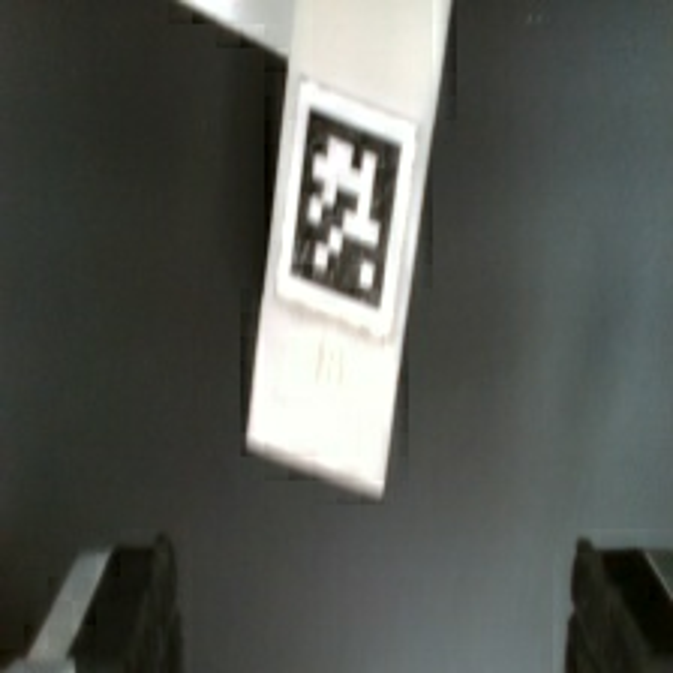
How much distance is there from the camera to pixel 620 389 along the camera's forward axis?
13.0 centimetres

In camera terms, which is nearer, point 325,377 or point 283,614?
point 325,377

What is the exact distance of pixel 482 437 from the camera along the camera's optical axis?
131mm

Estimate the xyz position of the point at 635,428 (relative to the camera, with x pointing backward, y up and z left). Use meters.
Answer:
(-0.131, -0.015, -0.081)

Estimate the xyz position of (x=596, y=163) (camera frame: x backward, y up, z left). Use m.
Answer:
(-0.124, 0.024, -0.066)

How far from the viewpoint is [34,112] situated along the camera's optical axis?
0.122 m

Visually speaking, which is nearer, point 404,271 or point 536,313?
point 404,271

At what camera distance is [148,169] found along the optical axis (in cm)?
12.3

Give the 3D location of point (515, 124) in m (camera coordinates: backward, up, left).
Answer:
(-0.122, 0.030, -0.045)

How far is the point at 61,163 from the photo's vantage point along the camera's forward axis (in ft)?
0.404

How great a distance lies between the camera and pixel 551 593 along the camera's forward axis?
135 millimetres

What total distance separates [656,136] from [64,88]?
15.2cm

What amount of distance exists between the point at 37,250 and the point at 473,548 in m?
0.126

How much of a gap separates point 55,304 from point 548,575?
141mm

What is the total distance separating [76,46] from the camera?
0.394 ft

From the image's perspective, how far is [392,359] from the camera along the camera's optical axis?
0.324 feet

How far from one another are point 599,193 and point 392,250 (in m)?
0.064

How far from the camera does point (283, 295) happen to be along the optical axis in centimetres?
9.8

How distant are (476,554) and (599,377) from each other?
4.3cm

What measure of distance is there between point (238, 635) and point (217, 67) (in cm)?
8.8

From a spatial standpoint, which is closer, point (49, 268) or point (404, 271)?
point (404, 271)
